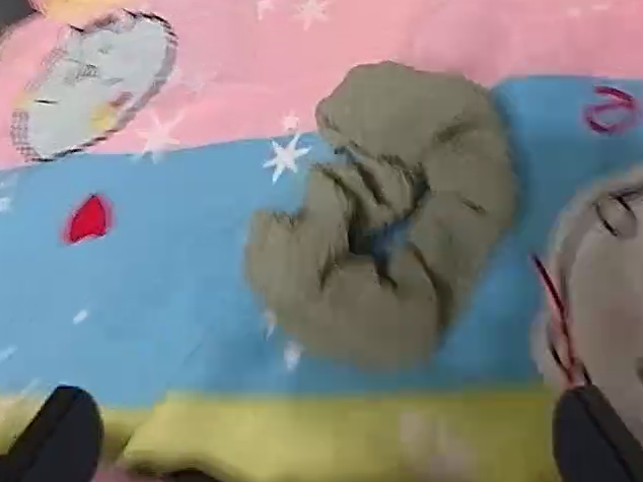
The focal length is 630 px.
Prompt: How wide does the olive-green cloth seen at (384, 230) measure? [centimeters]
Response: 6.6 cm

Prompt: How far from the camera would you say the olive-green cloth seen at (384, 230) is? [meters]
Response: 0.195 m

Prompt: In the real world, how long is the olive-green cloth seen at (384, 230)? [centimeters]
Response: 10.0 cm

